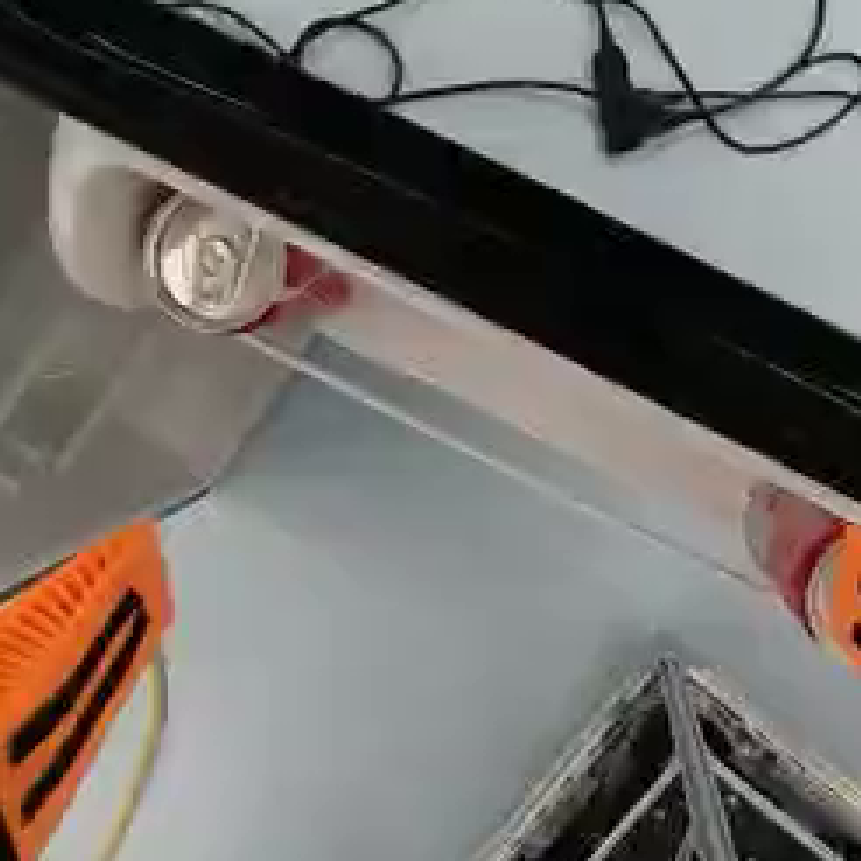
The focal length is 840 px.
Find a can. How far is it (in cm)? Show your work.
Pixel: (215, 267)
Edges: (144, 244), (281, 296)
Span in the image = sqrt((281 - 144)**2 + (296 - 244)**2) = 147 px
True span ~ 5.5 cm
Depth = focal length * true span / span in the image = 840 * 5.5 / 147 = 31.4 cm
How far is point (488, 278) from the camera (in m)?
0.228
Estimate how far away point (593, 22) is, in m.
1.001
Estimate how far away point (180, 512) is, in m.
1.067
